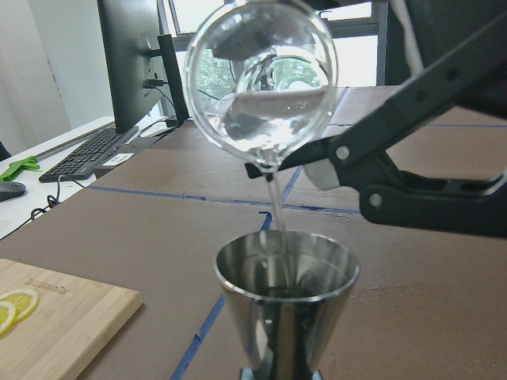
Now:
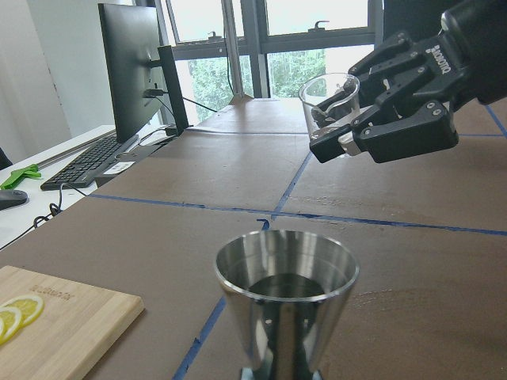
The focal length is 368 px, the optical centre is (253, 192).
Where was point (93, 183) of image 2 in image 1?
[92, 175]
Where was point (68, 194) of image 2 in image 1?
[66, 186]
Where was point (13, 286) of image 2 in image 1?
[8, 280]
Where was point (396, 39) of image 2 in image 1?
moved
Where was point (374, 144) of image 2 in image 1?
moved
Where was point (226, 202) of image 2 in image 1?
[228, 194]
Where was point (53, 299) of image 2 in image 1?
[48, 293]
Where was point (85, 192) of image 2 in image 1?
[84, 184]
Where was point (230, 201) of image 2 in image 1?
[231, 193]
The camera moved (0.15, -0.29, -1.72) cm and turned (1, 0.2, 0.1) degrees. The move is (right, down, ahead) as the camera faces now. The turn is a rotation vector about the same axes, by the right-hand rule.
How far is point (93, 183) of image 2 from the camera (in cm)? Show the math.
Same point in image 1: (92, 175)
Lens distortion: small
With the camera's turn undone = (92, 175) rotated by (-1, -0.2, -0.1) degrees = (91, 182)
Parallax in x = 91 - 93 = -2 px, too small to triangulate
Depth by eye ~ 103.5 cm
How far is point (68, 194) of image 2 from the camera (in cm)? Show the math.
Same point in image 1: (66, 186)
Lens distortion: small
With the camera's turn undone = (66, 186) rotated by (-1, -0.2, -0.1) degrees = (64, 193)
Parallax in x = 64 - 68 = -4 px, too small to triangulate
Depth by eye ~ 101.6 cm
